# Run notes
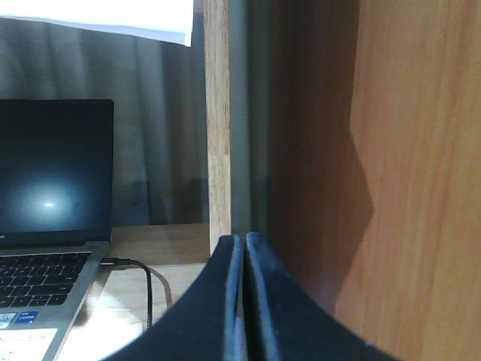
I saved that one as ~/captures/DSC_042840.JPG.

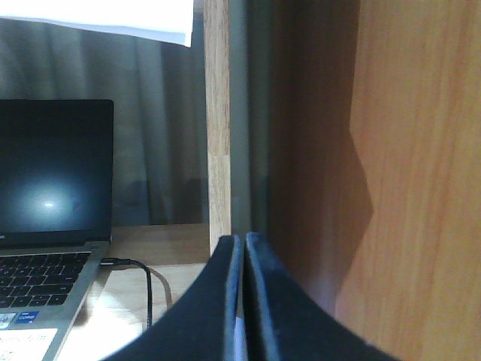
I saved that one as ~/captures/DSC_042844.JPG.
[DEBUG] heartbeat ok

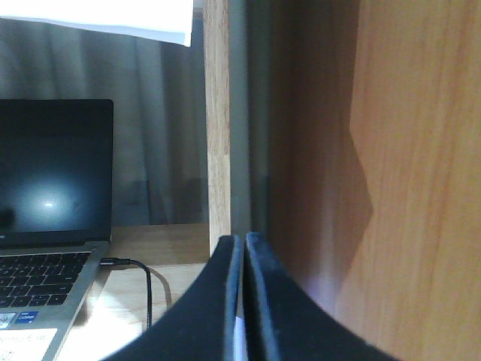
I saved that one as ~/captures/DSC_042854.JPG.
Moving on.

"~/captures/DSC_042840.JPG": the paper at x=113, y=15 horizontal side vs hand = left
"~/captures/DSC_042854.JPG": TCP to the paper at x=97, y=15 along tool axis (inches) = 4.4
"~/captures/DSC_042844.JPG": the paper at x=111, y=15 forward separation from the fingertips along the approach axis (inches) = 4.5
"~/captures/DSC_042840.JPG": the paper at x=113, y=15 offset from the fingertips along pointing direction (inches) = 4.5
